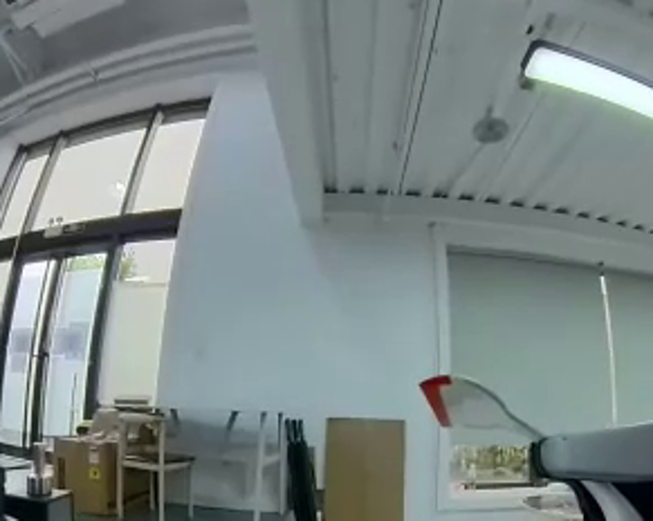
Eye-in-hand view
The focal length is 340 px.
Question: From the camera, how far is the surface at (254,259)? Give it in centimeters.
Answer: roughly 289.2 cm

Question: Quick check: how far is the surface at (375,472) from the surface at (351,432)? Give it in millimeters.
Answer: roughly 346 mm

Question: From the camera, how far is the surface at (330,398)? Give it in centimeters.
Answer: roughly 234.8 cm

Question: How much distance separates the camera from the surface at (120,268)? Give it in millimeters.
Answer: roughly 3392 mm

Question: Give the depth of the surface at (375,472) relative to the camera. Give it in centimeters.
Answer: roughly 201.3 cm

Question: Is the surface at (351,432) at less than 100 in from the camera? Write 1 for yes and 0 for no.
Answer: 1

